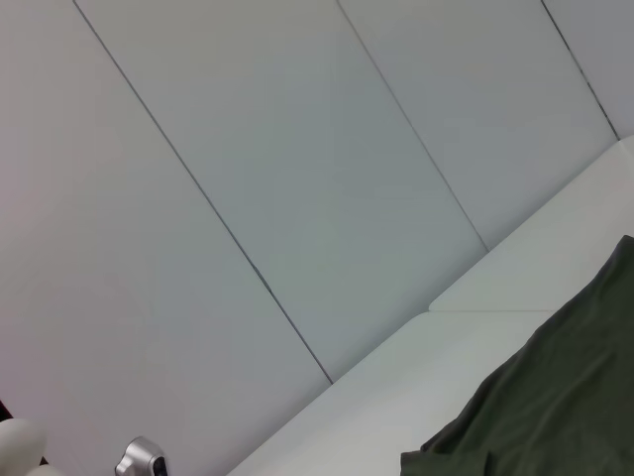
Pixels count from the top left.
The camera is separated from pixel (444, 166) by 1.101 metres.
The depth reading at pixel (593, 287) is 0.718 metres.
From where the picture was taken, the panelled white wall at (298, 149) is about 1.006 metres away.
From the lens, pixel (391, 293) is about 1.038 metres away.
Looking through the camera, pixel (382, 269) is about 1.038 metres away.
